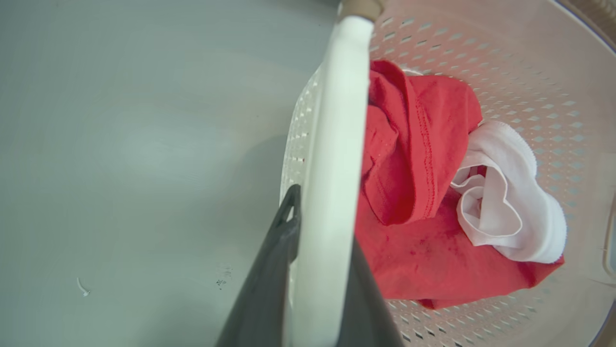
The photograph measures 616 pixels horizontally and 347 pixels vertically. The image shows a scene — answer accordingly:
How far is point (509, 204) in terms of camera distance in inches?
6.96

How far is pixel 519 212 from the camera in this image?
17.4cm

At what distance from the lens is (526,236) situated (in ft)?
0.57

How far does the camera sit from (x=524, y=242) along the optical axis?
0.17 m

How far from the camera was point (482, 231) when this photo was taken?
18.5 centimetres

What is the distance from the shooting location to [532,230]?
0.558 ft

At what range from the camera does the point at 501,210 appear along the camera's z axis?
180mm
